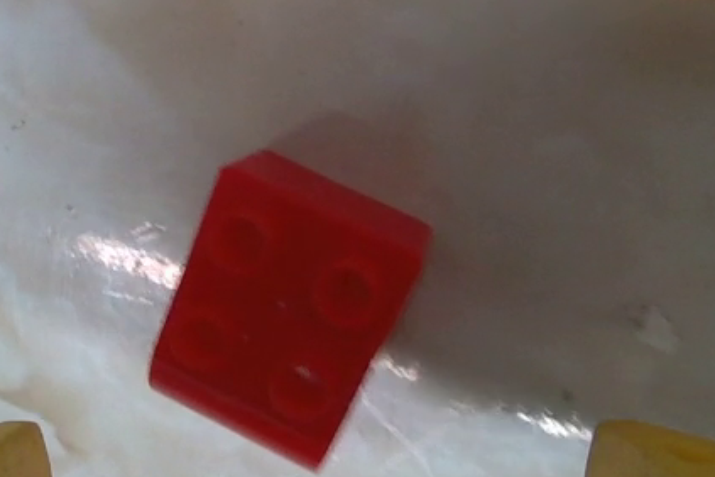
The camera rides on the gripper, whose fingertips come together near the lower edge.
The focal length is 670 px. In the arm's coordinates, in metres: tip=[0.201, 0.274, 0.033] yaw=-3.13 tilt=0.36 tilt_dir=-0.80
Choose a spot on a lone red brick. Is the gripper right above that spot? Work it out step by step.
Lone red brick: pixel (289, 281)
Going straight down, the gripper lands at: (327, 435)
Gap right in the image ≈ -0.005 m
Gap up in the image ≈ 0.023 m
Image right, in the arm's axes = (cos(yaw), sin(yaw)) = (cos(-3.13), sin(-3.13)) = (-1.000, -0.012)
Image up, in the arm's axes = (-sin(yaw), cos(yaw)) = (0.012, -1.000)
Move = gap right * image right + gap up * image up = -0.005 * (-1.000, -0.012) + 0.023 * (0.012, -1.000) = (0.005, -0.023) m
Target = tip + move = (0.201, 0.274) + (0.005, -0.023) = (0.206, 0.251) m
Distance to move = sqrt(0.005^2 + (-0.023)^2) = 0.024 m
Lined up (within 0.02 m)? 0.024 >= 0.02, so no
